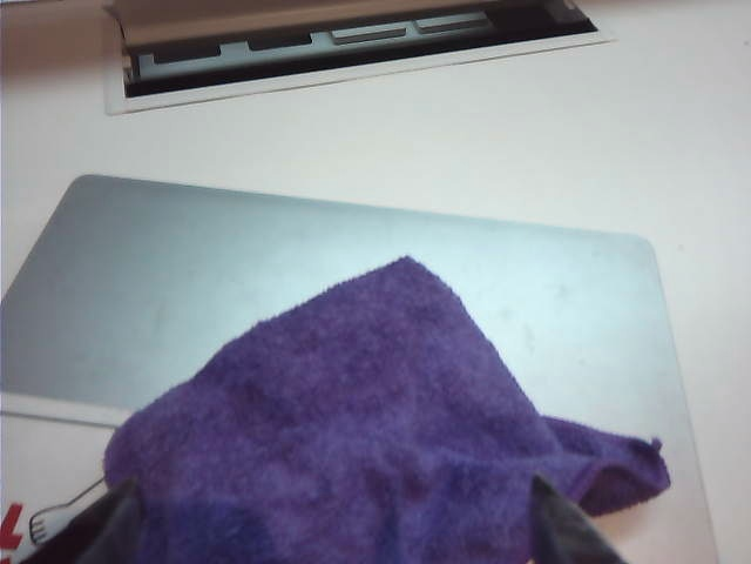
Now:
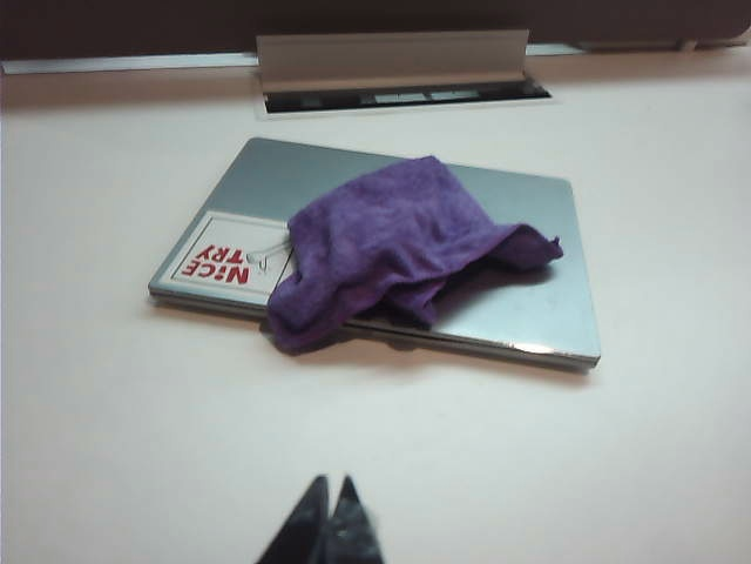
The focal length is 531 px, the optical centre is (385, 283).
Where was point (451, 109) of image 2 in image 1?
[437, 65]
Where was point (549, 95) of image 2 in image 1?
[592, 27]
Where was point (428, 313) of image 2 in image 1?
out of view
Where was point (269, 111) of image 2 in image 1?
[130, 92]
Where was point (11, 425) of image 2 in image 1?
out of view
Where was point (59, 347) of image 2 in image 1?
out of view
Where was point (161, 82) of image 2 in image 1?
out of view
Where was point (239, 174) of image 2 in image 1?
[45, 274]
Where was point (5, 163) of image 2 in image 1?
out of view
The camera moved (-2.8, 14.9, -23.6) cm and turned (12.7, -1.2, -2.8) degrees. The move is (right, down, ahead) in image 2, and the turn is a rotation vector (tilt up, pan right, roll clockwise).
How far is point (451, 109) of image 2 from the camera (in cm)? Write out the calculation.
Match in image 1: (437, 65)
Lens distortion: small
Corrected for the turn = (437, 65) rotated by (-12.7, 1.2, 2.8) degrees = (452, 195)
Parallax in y = 195 - 109 = 86 px
Pixels from centre = 195 - 283 = -88 px
Depth = (focal length * move down - pixels from centre * move ahead) / parallax = (531 * 14.9 - (-88) * (-23.6)) / 86 = (7911.9 - 2076.8) / 86 = 5835.1 / 86 = 67.9 cm
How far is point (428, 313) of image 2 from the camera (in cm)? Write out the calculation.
Match in image 1: out of view, so can't triangulate
Depth by eye ~ 35.9 cm
